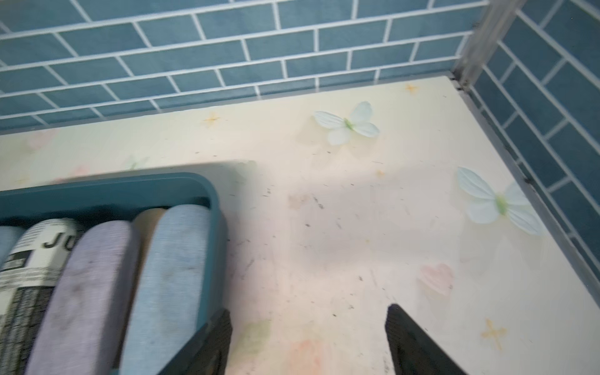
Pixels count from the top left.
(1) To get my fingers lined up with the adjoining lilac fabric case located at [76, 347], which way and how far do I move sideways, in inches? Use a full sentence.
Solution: Lining my fingers up with the adjoining lilac fabric case located at [76, 347] takes a sideways move of 7.2 in left.
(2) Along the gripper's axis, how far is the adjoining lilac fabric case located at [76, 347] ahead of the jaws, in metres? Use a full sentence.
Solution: Along the tool axis, the adjoining lilac fabric case located at [76, 347] sits beyond the tool tip by 0.036 m.
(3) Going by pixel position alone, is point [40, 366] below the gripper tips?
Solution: Yes.
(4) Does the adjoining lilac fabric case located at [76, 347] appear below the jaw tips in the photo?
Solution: Yes.
